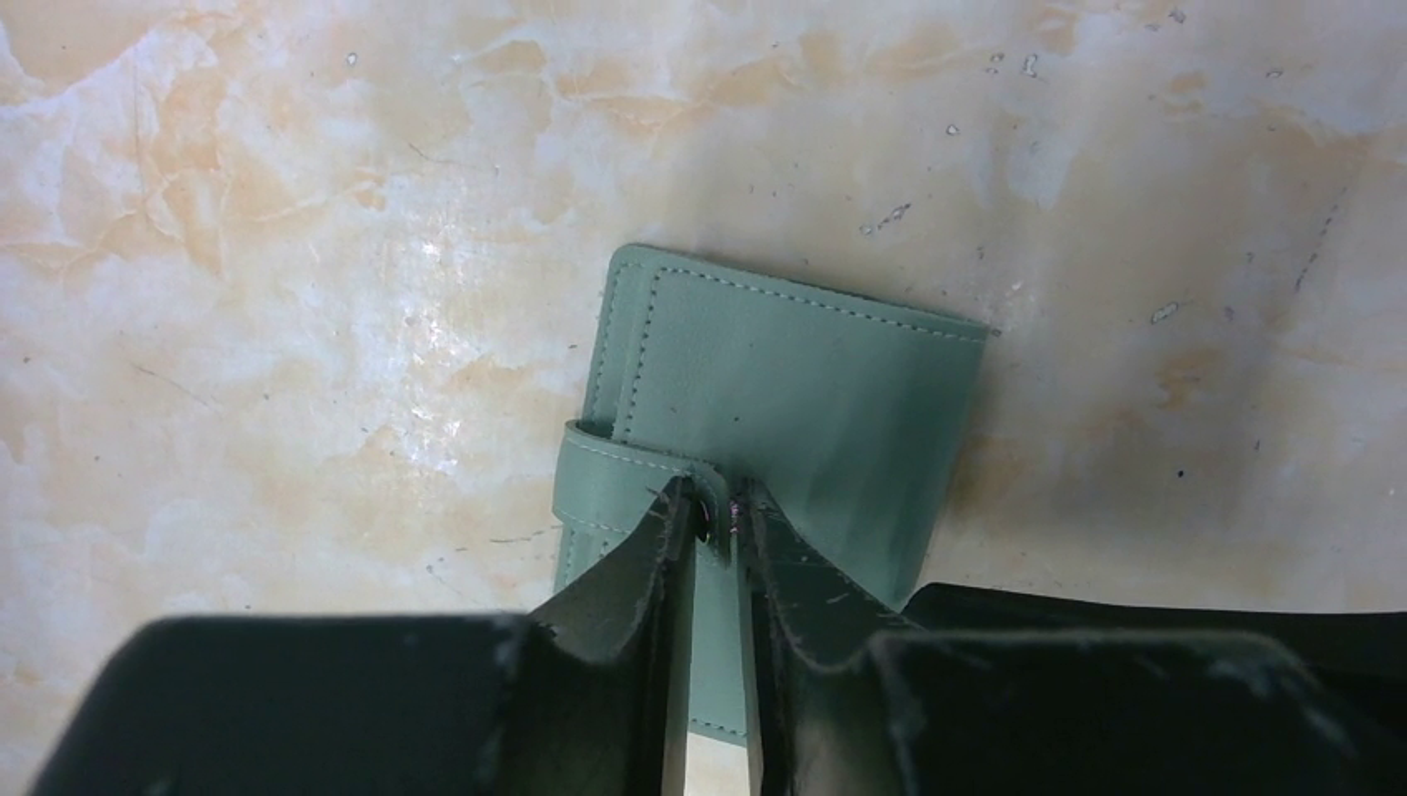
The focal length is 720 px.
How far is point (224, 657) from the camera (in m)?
0.03
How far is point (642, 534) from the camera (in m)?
0.11
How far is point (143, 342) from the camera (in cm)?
17.4
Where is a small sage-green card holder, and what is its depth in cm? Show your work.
Location: (783, 382)
Opposite edges: (582, 413), (943, 494)
Size in pixels = √((943 − 582)² + (494 − 413)²) = 370 px
True size ≈ 8.1 cm
Depth = focal length × true size ÷ size in pixels = 720 × 8.1 ÷ 370 = 15.8 cm
